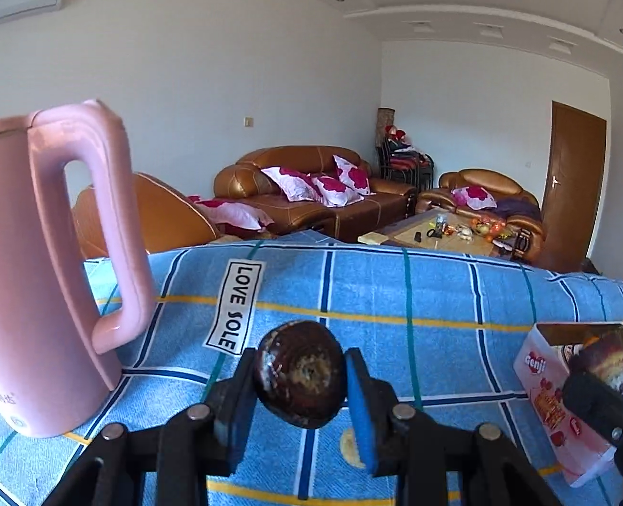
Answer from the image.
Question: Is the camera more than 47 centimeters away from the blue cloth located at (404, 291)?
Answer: No

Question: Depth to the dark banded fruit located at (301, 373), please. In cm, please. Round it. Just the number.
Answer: 9

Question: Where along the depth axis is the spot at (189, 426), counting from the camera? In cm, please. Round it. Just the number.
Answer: 6

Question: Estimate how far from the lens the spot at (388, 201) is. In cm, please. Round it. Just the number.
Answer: 282

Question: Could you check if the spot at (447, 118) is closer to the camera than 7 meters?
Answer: Yes

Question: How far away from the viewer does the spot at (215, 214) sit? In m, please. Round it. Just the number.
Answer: 1.27

